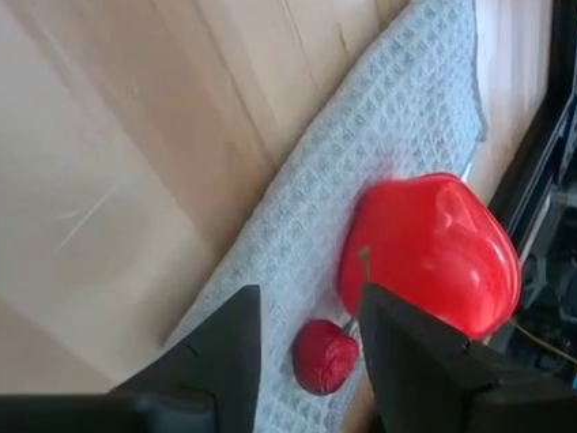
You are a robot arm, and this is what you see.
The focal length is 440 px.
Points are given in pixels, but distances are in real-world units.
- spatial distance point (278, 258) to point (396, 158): 68 millimeters
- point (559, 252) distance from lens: 4312 millimeters
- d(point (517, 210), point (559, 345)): 4269 millimeters
